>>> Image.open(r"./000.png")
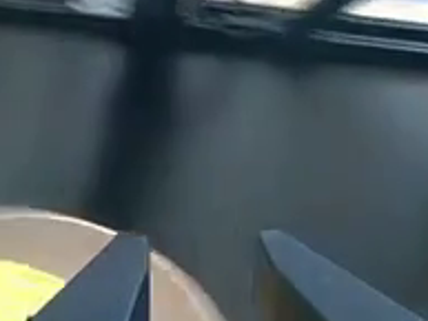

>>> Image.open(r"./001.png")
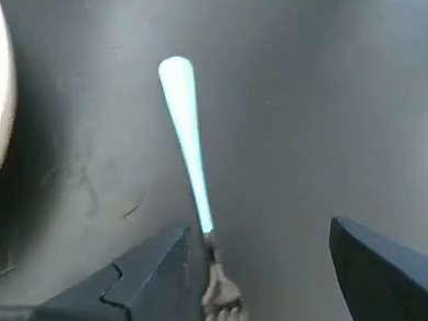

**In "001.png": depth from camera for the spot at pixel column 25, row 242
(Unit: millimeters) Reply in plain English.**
The spot at pixel column 25, row 242 sits 171 millimeters from the camera.

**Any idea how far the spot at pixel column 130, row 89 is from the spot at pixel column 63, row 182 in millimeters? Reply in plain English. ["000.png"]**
The 3D distance between the spot at pixel column 130, row 89 and the spot at pixel column 63, row 182 comes to 150 millimeters.

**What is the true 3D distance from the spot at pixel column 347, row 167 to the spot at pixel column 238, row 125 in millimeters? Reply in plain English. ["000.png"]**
distance from the spot at pixel column 347, row 167 to the spot at pixel column 238, row 125 is roughly 97 millimeters

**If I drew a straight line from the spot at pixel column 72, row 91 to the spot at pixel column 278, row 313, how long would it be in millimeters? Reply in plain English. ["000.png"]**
The segment joining the spot at pixel column 72, row 91 and the spot at pixel column 278, row 313 has a length of 555 millimeters.

